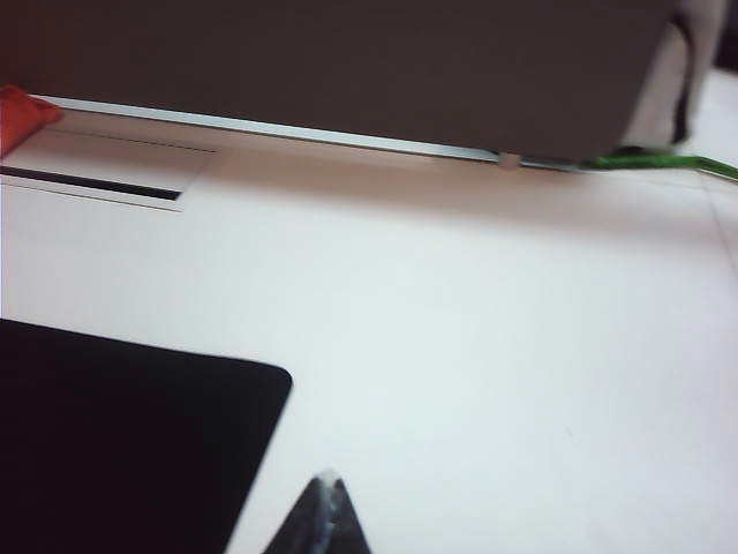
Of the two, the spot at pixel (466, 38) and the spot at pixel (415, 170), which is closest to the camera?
the spot at pixel (466, 38)
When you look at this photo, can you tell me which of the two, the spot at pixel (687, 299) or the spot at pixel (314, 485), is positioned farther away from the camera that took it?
the spot at pixel (687, 299)
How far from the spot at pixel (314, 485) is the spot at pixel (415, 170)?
361 millimeters
